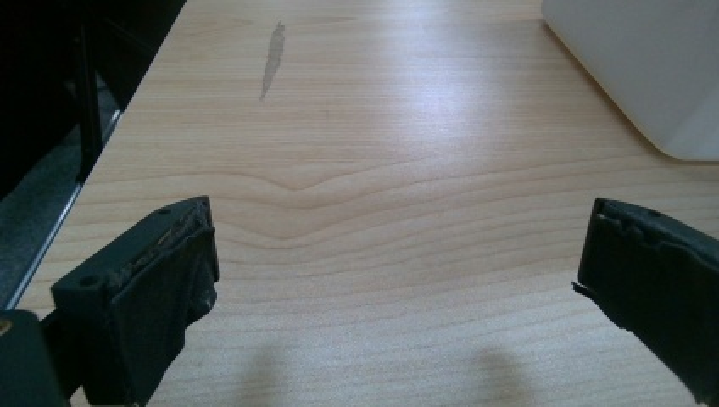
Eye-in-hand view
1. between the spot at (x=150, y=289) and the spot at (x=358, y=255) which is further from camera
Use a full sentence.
Between the spot at (x=150, y=289) and the spot at (x=358, y=255), the greater distance from the camera belongs to the spot at (x=358, y=255).
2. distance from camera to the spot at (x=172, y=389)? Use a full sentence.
The spot at (x=172, y=389) has a depth from the camera of 101 millimetres.
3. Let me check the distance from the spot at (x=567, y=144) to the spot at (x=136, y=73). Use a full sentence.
The distance of the spot at (x=567, y=144) from the spot at (x=136, y=73) is about 1262 millimetres.
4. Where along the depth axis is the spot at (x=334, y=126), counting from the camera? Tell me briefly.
The scene depth at the spot at (x=334, y=126) is 179 millimetres.
